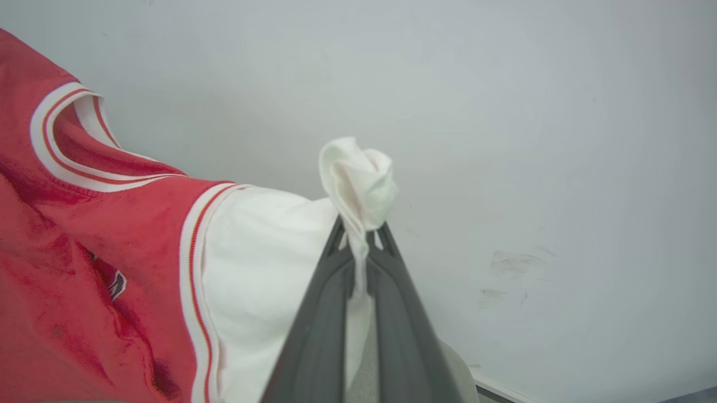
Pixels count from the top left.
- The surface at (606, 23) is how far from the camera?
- 30.2 centimetres
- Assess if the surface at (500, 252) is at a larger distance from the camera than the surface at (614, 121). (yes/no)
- yes
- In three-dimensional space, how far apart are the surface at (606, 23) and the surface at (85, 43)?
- 76.8 centimetres
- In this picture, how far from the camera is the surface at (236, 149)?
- 50.5 centimetres
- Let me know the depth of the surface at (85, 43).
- 45.1 centimetres
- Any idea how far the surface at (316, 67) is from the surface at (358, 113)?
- 8.6 centimetres
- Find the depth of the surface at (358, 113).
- 41.7 centimetres
